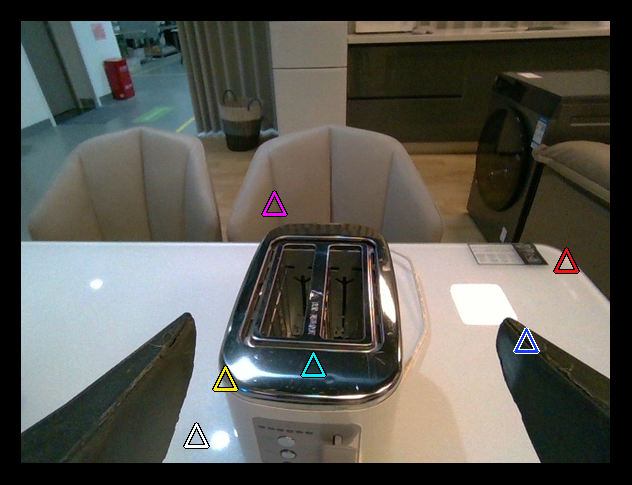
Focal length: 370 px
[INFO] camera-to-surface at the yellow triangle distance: 285 millimetres
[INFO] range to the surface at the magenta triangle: 890 millimetres
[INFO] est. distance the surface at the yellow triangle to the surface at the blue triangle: 245 millimetres
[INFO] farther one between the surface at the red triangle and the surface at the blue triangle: The surface at the red triangle
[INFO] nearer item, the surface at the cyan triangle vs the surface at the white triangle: The surface at the cyan triangle
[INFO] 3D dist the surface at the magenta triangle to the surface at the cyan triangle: 642 millimetres
